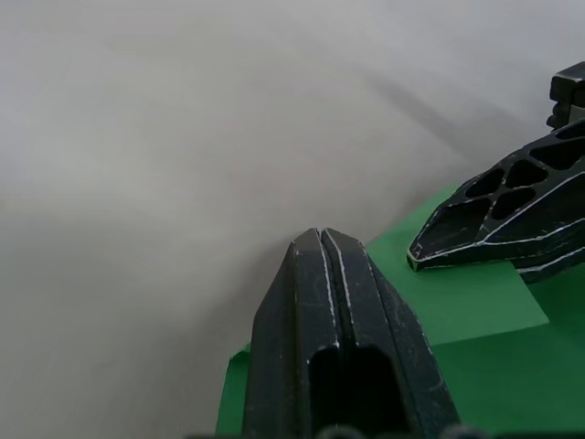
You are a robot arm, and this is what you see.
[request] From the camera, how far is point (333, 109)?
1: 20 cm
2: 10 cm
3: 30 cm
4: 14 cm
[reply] 4
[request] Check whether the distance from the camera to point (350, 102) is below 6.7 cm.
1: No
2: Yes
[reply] 1
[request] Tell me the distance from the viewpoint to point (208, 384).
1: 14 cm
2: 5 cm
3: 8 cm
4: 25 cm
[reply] 3
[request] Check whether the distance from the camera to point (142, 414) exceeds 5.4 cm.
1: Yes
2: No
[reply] 1
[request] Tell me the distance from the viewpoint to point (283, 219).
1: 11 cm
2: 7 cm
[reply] 1
